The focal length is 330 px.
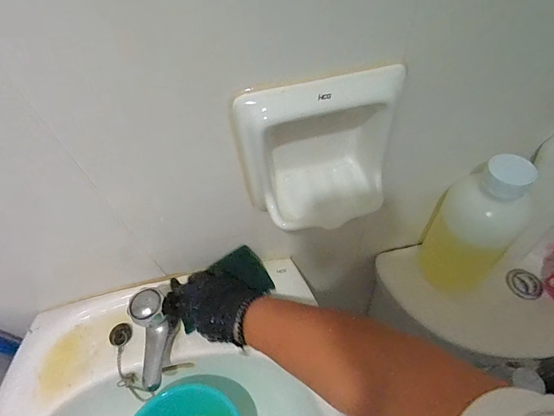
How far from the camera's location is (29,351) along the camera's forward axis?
1.506 feet

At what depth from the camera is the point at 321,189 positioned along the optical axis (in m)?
0.376

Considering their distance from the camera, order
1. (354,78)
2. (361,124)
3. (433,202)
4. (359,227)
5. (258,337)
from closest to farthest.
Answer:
(354,78), (361,124), (258,337), (433,202), (359,227)

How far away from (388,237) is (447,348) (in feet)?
0.600

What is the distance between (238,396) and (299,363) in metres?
0.203

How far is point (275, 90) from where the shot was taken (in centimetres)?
27.7

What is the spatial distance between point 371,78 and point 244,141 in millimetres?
121

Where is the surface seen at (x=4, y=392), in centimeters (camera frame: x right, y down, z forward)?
(-35.4, 24.0, 43.0)

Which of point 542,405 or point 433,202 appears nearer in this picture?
point 542,405

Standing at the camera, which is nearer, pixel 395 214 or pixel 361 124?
pixel 361 124

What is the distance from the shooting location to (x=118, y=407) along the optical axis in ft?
1.526

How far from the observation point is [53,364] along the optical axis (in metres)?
0.445

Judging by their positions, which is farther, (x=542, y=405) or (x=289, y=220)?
(x=289, y=220)

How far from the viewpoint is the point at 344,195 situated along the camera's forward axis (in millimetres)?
371

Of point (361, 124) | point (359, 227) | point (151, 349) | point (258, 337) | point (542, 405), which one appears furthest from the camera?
point (359, 227)

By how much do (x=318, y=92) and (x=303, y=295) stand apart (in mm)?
298

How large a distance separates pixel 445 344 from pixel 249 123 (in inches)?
17.38

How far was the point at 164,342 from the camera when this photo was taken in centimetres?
42.8

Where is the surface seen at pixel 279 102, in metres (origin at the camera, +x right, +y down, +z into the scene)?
(0.002, -0.089, 0.278)

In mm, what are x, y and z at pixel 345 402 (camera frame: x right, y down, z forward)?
(65, 184, 313)

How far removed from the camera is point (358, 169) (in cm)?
38.1

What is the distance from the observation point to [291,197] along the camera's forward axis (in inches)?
14.53

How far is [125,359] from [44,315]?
0.154 meters
